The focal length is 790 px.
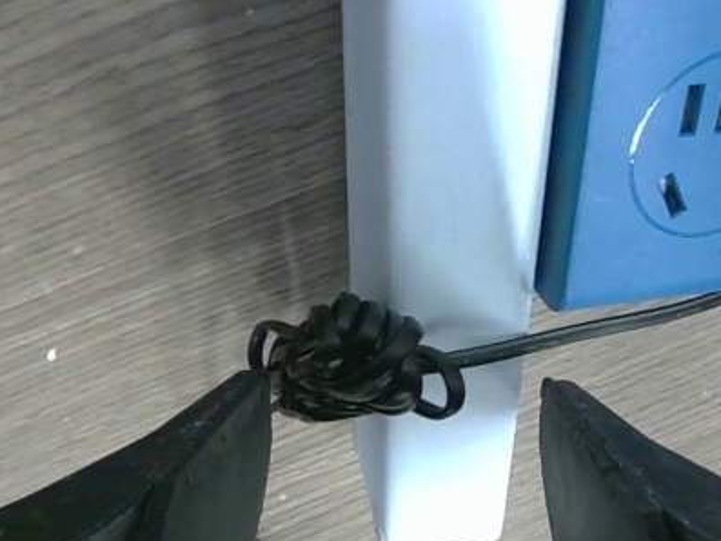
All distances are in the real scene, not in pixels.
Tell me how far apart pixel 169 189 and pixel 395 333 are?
0.222 ft

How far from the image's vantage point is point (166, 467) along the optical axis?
0.316 feet

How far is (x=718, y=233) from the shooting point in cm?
12.8

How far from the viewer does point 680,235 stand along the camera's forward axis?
0.418 ft

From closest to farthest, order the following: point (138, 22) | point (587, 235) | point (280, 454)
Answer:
point (587, 235) → point (138, 22) → point (280, 454)

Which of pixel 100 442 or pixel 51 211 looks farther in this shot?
pixel 100 442

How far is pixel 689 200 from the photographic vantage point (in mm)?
124

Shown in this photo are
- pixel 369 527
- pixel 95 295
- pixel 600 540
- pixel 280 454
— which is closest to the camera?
pixel 600 540

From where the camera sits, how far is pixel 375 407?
132 mm

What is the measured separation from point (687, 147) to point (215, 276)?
10.5 cm

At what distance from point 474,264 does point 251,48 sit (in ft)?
0.214

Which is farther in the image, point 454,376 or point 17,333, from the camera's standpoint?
point 17,333

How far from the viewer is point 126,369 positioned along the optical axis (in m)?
0.187

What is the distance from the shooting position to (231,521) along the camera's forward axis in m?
0.117

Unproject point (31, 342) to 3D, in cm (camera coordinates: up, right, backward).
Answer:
(-1.6, -7.3, -17.9)

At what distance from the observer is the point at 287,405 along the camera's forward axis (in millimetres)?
143

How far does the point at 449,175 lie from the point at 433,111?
0.035 feet

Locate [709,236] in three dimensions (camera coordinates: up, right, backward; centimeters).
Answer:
(0.6, 5.9, -12.8)

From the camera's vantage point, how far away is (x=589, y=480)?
100mm

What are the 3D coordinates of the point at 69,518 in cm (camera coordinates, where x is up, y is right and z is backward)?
(-2.5, -2.9, -7.9)

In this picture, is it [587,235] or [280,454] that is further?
[280,454]

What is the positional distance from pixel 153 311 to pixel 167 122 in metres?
0.045

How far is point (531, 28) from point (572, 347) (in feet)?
0.400
